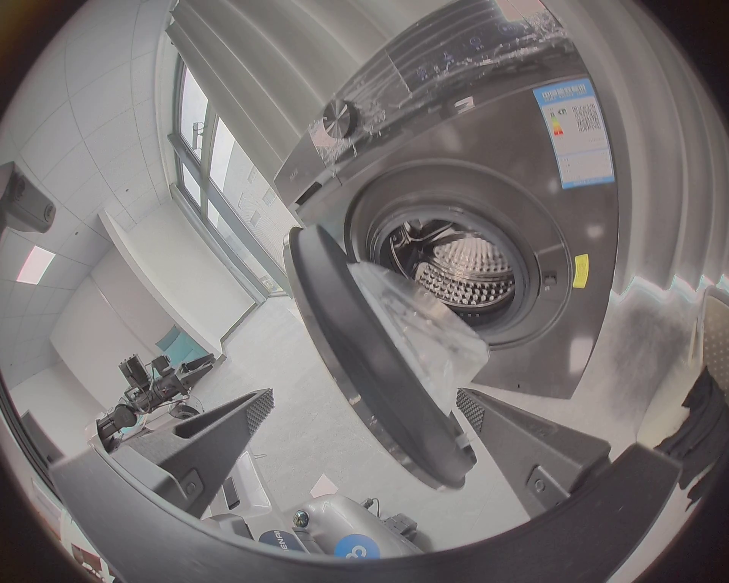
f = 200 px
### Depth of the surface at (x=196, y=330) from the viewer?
232.5 centimeters

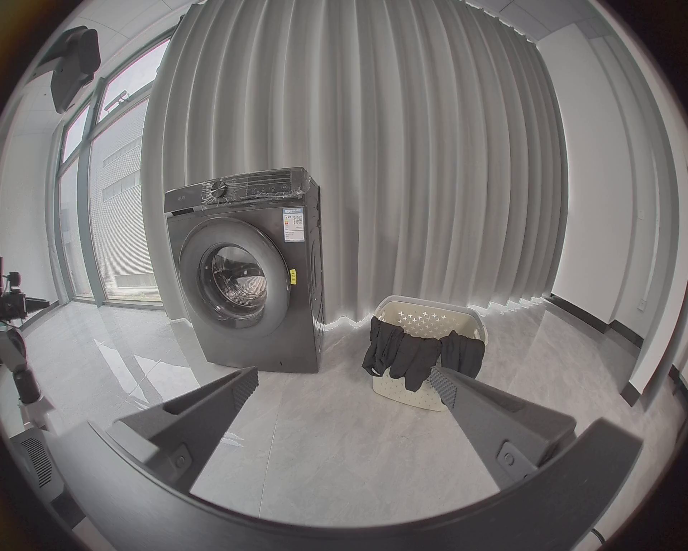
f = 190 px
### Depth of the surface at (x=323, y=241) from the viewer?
99.5 centimeters

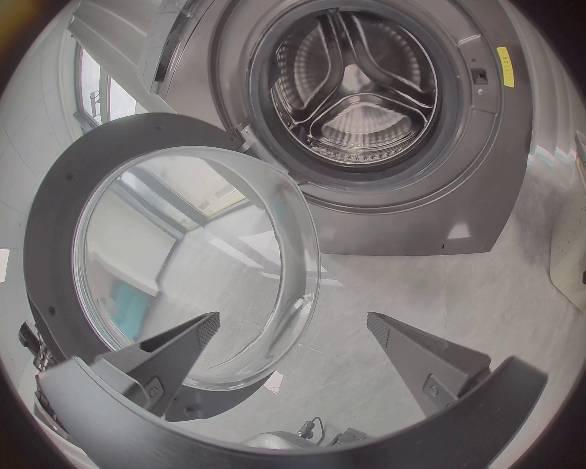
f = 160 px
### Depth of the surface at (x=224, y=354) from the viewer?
66.6 centimeters

